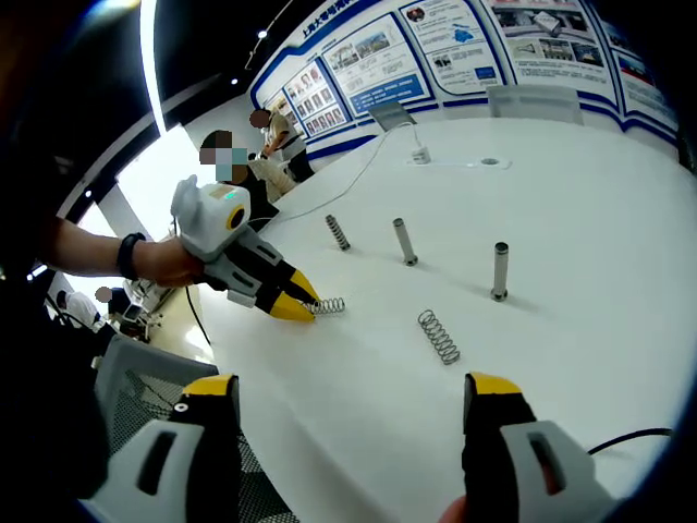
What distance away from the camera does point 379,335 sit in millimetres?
211

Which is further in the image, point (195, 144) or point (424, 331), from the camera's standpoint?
point (195, 144)

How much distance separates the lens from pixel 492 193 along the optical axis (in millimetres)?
298

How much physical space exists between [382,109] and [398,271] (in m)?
2.030

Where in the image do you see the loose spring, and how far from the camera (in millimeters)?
(438, 335), 176 millimeters

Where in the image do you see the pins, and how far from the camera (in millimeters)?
(403,241), 246 millimeters

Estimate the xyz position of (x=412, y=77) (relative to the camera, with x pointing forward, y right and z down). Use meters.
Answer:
(1.606, 0.581, -1.882)

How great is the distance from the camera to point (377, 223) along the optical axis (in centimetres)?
36.5

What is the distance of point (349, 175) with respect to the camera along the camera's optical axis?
2.137 ft

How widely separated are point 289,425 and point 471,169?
1.650 feet

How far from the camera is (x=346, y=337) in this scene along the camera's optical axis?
225 millimetres

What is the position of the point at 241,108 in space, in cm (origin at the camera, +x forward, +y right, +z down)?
(359.0, -239.6, -347.0)

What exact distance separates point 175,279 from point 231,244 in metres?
0.084

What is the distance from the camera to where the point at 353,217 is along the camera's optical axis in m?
0.420

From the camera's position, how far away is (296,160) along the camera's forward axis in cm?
234.0

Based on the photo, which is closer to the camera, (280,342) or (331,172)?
(280,342)

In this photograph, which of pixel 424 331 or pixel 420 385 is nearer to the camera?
pixel 420 385

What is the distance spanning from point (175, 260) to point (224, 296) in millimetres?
240

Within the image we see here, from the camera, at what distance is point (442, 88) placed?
151.7 cm
